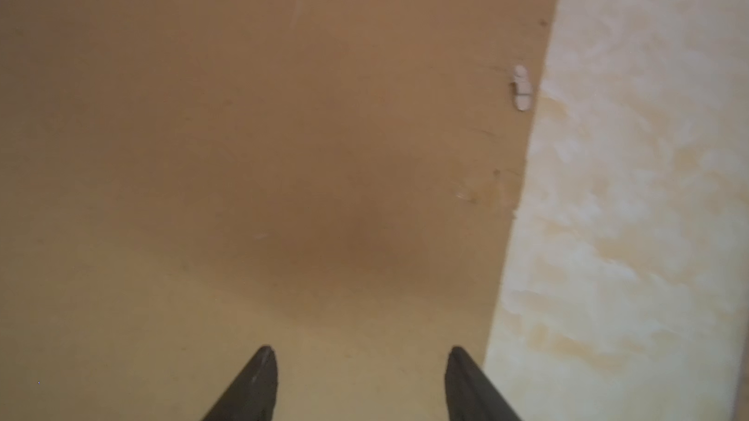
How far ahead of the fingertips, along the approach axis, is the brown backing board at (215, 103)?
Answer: 9.9 cm.
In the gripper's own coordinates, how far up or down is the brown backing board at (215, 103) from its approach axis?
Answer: Up 5.3 cm.
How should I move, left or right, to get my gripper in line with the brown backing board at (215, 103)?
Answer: Left.
